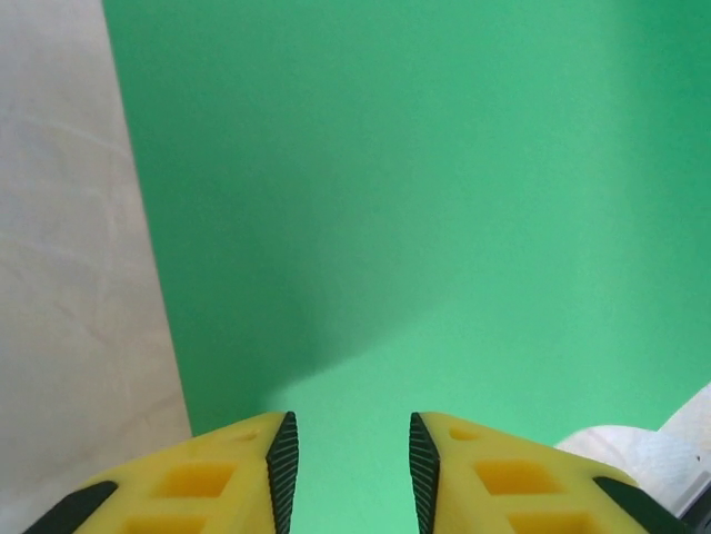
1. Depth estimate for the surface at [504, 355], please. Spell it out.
fourteen centimetres
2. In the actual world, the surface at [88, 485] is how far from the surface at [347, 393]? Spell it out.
six centimetres
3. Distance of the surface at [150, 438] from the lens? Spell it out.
eight centimetres
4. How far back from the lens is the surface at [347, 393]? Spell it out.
eleven centimetres
